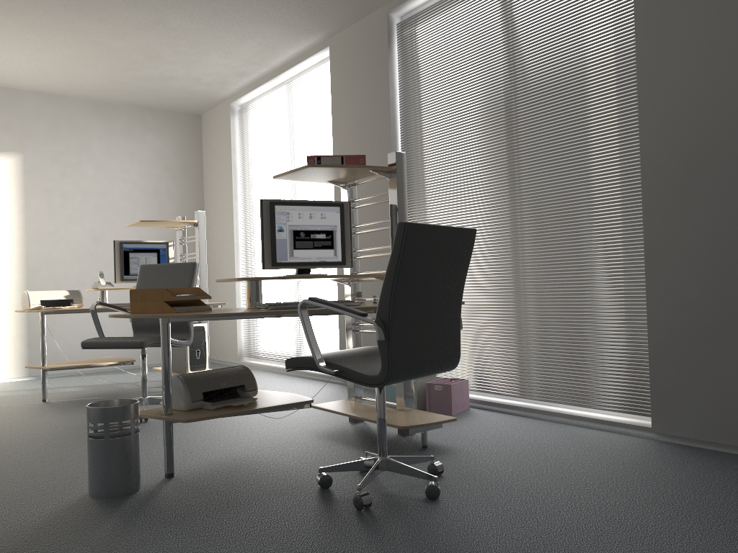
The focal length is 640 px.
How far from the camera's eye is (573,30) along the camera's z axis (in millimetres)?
3671

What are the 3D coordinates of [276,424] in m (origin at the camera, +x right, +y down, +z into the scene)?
(-0.57, 0.91, 3.91)

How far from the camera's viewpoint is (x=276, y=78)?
6337 millimetres

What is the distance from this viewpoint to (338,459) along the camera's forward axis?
306 centimetres

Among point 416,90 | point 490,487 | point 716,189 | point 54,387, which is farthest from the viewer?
point 54,387

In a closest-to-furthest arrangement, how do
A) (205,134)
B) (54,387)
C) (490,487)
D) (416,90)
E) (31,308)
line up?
(490,487), (416,90), (31,308), (54,387), (205,134)

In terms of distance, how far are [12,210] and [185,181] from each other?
188 cm

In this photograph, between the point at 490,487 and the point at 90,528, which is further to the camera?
the point at 490,487

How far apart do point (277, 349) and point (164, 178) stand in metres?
2.58

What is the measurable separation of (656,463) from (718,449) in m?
0.40

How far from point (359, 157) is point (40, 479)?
2210 millimetres

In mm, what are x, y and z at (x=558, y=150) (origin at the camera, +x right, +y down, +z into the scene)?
(1121, -742, 3772)

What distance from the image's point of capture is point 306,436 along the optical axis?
3555mm

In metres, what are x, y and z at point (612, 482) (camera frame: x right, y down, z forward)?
(0.98, 0.83, 2.56)

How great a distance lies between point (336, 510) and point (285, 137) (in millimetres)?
4653

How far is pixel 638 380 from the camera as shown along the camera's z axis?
11.1 feet

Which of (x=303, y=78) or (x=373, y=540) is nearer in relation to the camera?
(x=373, y=540)

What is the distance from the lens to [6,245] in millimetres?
6472

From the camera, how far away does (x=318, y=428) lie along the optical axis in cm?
375

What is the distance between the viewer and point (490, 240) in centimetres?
420

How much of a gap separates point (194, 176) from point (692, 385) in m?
6.13

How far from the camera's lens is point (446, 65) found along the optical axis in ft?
14.8
